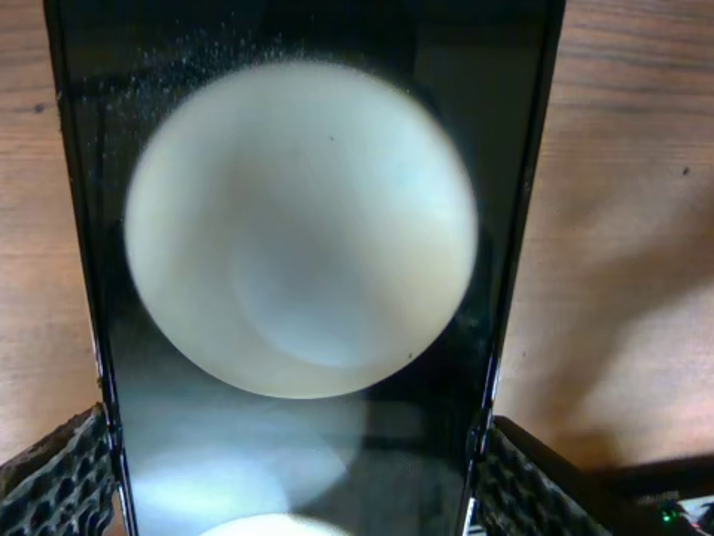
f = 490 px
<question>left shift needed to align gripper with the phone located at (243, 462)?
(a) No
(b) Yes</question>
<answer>b</answer>
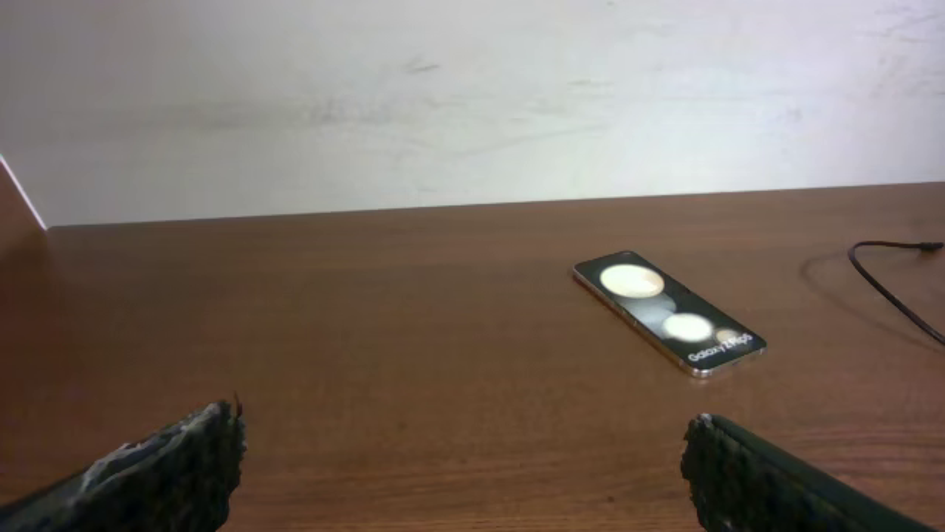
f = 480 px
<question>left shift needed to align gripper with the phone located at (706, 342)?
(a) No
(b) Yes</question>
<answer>a</answer>
